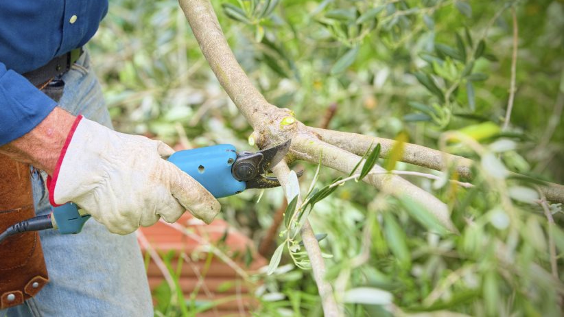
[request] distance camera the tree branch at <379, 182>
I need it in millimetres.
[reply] about 995 mm
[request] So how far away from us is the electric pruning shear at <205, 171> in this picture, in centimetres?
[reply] about 109.4 cm
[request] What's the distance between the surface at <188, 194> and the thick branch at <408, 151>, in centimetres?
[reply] about 27.3 cm
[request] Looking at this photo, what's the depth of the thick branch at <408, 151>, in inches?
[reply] about 42.9 in
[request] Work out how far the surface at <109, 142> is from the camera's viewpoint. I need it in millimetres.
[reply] about 1060 mm
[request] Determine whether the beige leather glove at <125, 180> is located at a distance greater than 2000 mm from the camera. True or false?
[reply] false
